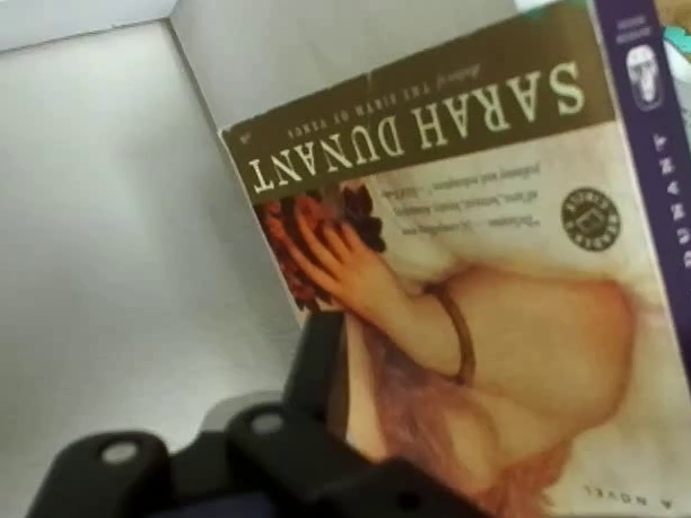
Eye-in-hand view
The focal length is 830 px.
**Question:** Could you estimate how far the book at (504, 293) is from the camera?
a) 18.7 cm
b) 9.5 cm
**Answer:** a)

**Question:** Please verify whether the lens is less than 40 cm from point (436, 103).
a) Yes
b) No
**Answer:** a)

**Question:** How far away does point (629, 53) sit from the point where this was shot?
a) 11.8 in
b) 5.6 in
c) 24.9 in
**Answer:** b)

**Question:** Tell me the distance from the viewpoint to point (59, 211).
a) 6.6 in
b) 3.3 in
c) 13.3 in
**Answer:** c)

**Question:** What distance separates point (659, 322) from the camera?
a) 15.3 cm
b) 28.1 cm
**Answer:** a)

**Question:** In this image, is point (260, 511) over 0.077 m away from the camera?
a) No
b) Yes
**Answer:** b)

